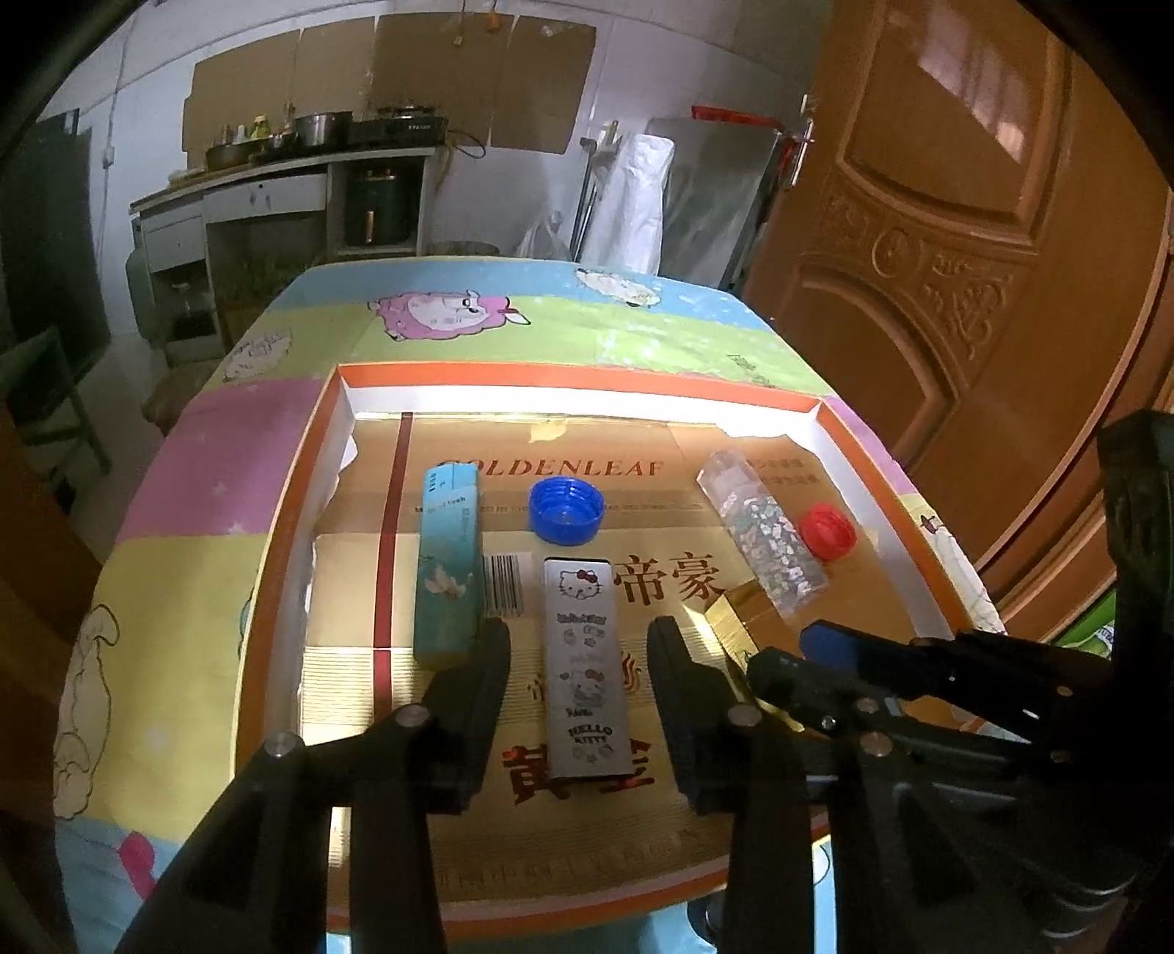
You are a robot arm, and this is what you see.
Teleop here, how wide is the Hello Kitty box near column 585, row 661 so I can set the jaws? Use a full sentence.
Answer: The real width of the Hello Kitty box near column 585, row 661 is roughly 2.5 cm.
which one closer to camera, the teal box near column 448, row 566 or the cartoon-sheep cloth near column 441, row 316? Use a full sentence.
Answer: Of the teal box near column 448, row 566 and the cartoon-sheep cloth near column 441, row 316, nearest the camera position is the teal box.
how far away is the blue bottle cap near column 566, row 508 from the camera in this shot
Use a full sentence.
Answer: The blue bottle cap near column 566, row 508 lies at roughly 17.8 cm from the camera.
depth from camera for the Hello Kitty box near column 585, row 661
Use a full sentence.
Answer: The Hello Kitty box near column 585, row 661 has a depth from the camera of 13.7 cm.
